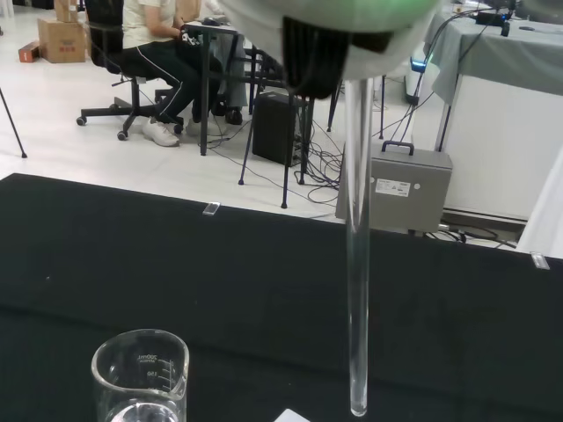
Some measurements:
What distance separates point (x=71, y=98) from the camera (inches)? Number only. 157.7
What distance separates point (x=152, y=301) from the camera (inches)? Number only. 24.3
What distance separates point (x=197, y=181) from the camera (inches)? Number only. 113.7
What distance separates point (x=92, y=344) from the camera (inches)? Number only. 21.4
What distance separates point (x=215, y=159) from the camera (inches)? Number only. 126.2
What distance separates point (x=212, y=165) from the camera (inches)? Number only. 122.7
